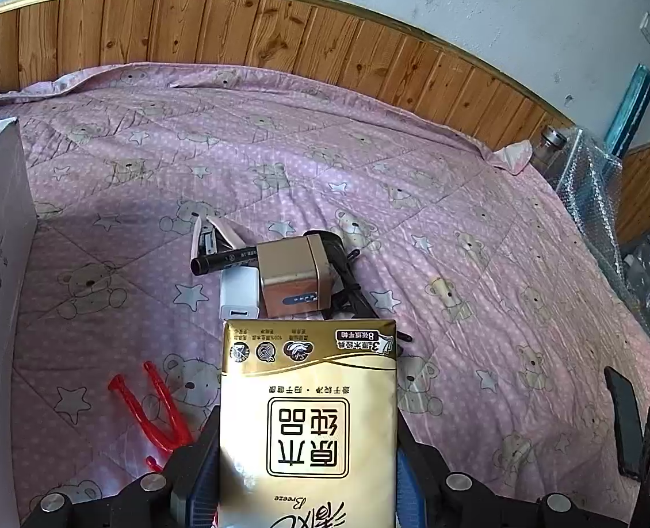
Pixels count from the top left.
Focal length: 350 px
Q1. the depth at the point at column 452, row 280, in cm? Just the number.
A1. 40.2

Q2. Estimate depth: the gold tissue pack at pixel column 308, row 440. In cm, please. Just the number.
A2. 8.8

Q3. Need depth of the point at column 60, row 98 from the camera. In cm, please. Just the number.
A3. 45.2

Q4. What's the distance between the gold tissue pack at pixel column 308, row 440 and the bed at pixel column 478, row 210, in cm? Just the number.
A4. 56.7

